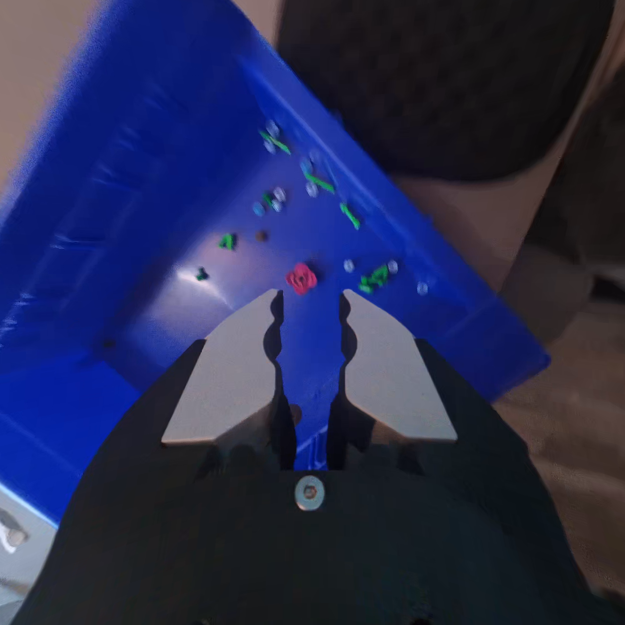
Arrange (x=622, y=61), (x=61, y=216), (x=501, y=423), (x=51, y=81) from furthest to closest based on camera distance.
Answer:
1. (x=51, y=81)
2. (x=622, y=61)
3. (x=61, y=216)
4. (x=501, y=423)

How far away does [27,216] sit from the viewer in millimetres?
122

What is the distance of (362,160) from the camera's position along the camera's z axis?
140 mm

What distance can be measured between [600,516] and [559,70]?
1.694 metres

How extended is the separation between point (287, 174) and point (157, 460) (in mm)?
189

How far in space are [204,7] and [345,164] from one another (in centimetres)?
8.5

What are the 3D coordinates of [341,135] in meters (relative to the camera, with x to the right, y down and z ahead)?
(0.015, -0.094, 0.139)

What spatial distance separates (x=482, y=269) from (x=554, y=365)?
3.599ft

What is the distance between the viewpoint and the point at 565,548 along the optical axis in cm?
4.6

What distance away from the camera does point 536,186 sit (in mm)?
177

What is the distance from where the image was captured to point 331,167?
0.522 ft

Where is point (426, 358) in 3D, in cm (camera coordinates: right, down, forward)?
(3.7, 1.5, 8.5)

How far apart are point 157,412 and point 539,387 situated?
4.279ft

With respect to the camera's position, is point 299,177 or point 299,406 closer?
point 299,177

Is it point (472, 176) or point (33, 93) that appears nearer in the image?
point (472, 176)

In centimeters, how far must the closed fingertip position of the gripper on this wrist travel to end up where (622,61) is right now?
23.3

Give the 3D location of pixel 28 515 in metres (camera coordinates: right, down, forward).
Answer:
(-0.337, 0.241, 0.312)

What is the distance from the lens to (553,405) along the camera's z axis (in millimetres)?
991

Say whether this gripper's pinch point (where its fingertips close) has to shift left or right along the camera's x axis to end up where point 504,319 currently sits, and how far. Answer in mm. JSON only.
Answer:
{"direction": "right", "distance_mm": 103}

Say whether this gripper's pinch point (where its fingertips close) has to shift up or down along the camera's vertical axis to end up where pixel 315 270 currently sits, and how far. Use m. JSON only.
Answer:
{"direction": "up", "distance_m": 0.023}

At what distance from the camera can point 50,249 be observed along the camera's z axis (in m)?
0.144

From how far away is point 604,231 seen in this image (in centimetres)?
19.0

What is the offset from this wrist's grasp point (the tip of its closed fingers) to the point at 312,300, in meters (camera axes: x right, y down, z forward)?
(0.000, 0.000, 0.069)

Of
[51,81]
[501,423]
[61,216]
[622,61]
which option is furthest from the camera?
[51,81]

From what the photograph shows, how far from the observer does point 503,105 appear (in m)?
0.153

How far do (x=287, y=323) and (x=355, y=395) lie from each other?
0.501ft
